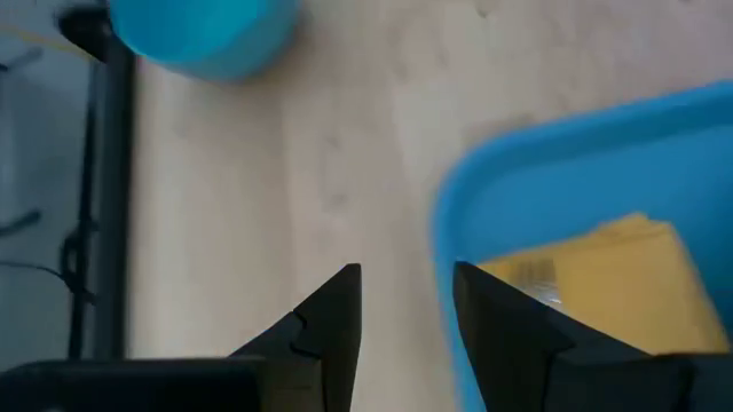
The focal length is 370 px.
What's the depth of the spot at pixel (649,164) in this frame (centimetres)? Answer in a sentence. The spot at pixel (649,164) lies at roughly 22.7 cm from the camera.
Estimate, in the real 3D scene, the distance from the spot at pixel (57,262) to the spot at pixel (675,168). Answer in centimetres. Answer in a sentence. Between the spot at pixel (57,262) and the spot at pixel (675,168), the distance is 49.9 cm.
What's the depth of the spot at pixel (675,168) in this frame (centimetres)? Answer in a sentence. The spot at pixel (675,168) appears at a camera distance of 22.3 cm.
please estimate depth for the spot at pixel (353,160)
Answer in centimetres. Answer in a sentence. The picture puts the spot at pixel (353,160) at a depth of 28.8 cm.
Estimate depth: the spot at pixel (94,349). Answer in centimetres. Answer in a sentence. The camera is separated from the spot at pixel (94,349) by 30.4 cm.
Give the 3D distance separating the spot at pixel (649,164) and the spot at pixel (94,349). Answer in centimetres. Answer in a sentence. A string stretched from the spot at pixel (649,164) to the spot at pixel (94,349) would measure 43.4 cm.
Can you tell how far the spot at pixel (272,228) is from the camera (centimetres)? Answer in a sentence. The camera sees the spot at pixel (272,228) at a depth of 29.6 cm.
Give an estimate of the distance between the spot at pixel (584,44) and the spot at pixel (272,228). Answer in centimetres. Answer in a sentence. As the crow flies, the spot at pixel (584,44) to the spot at pixel (272,228) is 26.6 cm.
